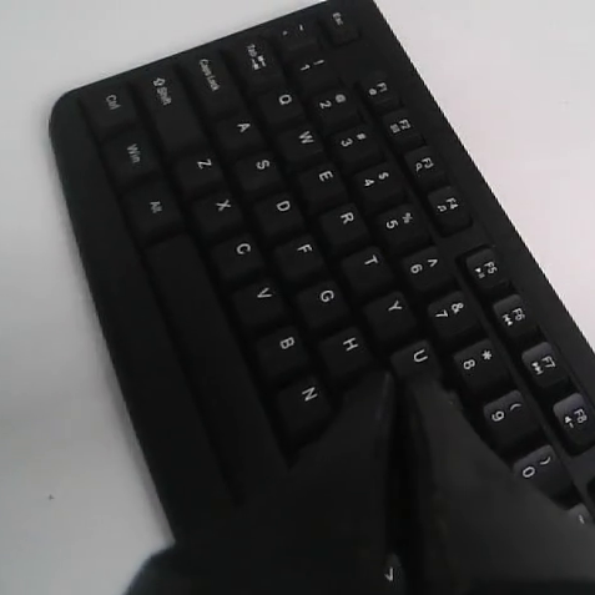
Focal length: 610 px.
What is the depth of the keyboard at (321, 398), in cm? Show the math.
Physical span ≈ 14.7 cm
Edge pixels: (161, 499), (535, 263)
Span in pixels = √((535 − 161)² + (499 − 263)²) = 442 px
Distance from the camera = focal length × physical span ÷ span in pixels = 610 × 14.7 ÷ 442 = 20.3 cm
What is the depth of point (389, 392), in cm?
10.4
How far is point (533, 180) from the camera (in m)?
0.26
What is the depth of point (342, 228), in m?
0.22
